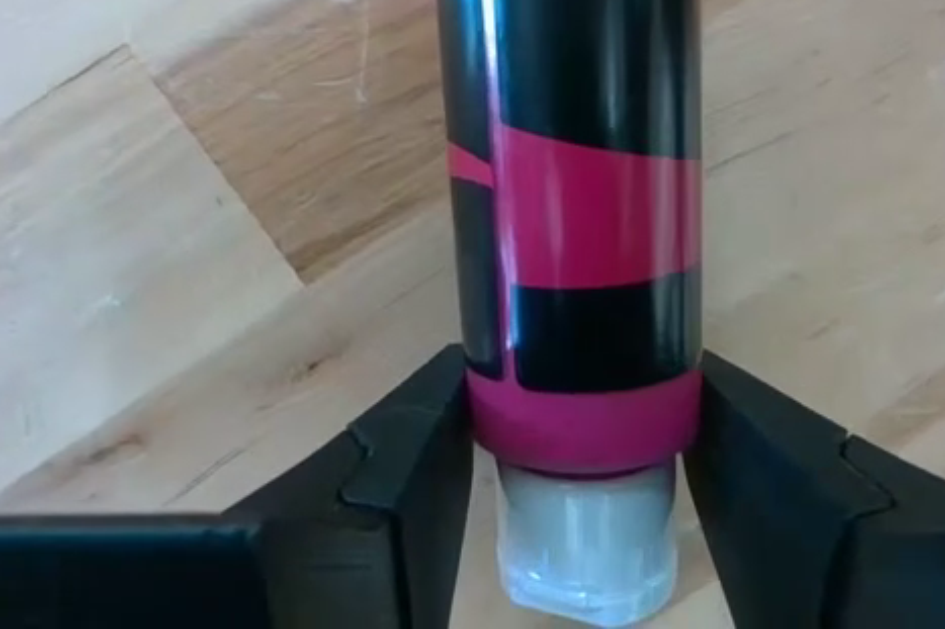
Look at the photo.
Question: Based on this camera view, which vertical direction (up or down) moves the gripper toward the pink-and-black squeeze bottle at [571, 187]?
Answer: up

Question: With respect to the cap at [587, 545], does the pink-and-black squeeze bottle at [571, 187] appear down or up in the frame?
Answer: up

